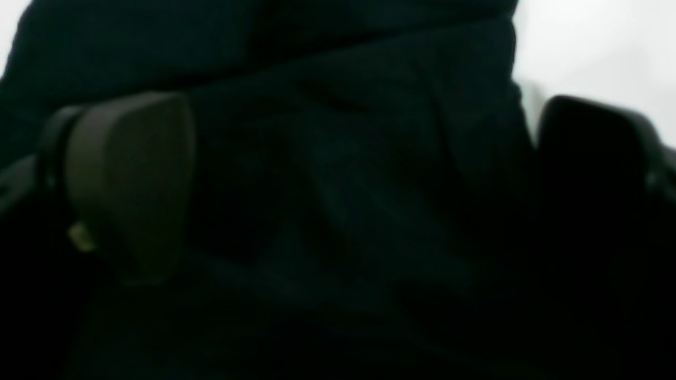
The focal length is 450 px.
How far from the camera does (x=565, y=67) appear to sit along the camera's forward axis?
0.445 feet

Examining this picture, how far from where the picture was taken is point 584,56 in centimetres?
13.4

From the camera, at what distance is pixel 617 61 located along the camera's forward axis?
132 mm

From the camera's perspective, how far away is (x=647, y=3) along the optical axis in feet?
0.42

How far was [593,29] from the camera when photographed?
5.22 inches

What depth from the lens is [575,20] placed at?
13.3 cm

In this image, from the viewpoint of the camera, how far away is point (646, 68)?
0.426ft
